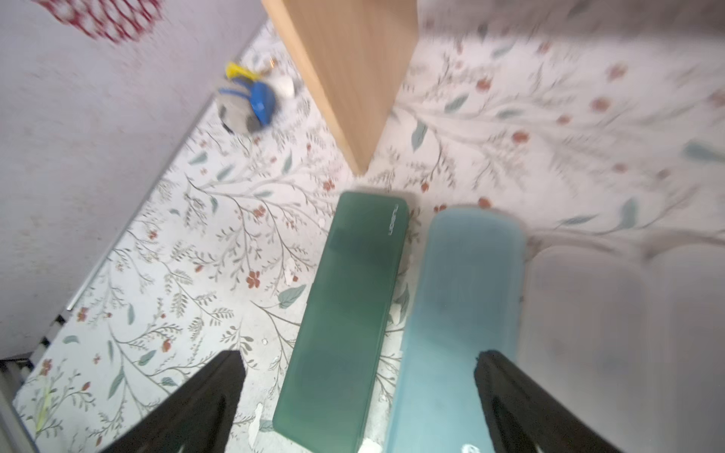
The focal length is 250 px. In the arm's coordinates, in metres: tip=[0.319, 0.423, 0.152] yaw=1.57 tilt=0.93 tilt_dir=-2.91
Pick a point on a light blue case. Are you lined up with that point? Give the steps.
Light blue case: at (464, 316)
Where the gripper would land if lowered straight down: (406, 356)
Gap right in the picture ≈ 0.050 m
Gap up in the picture ≈ 0.028 m
Picture right, in the arm's axes = (cos(yaw), sin(yaw)) = (cos(1.57), sin(1.57)) = (0.001, 1.000)
Picture up, in the arm's axes = (-sin(yaw), cos(yaw)) = (-1.000, 0.001)
Move = gap right × picture right + gap up × picture up = 0.050 × (0.001, 1.000) + 0.028 × (-1.000, 0.001) = (-0.028, 0.050) m
Goal = tip + move = (0.319, 0.423) + (-0.028, 0.050) = (0.291, 0.473) m
Length of the move = √((-0.028)² + 0.050²) = 0.057 m
Lined up (within 0.02 m)? 0.057 ≥ 0.02, so no
